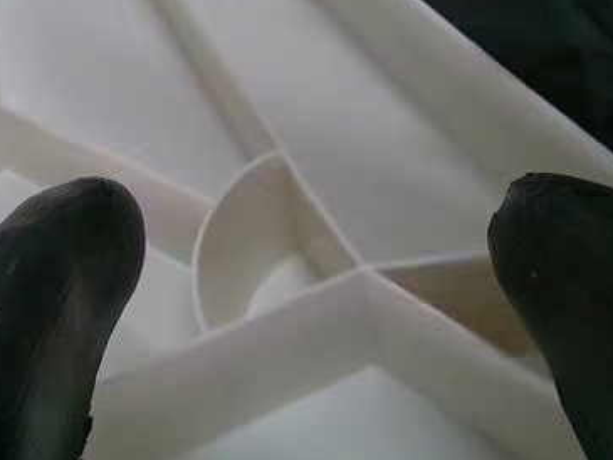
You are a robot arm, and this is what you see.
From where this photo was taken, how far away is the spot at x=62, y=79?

Depth: 180 mm.

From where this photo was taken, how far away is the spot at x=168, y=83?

Depth: 175 mm.

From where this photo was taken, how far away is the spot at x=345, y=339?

Depth: 125 mm.

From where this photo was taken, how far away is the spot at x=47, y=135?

Depth: 154 mm.

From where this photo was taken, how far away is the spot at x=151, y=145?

Depth: 162 mm.

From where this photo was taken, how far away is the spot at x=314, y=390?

Depth: 127 mm.

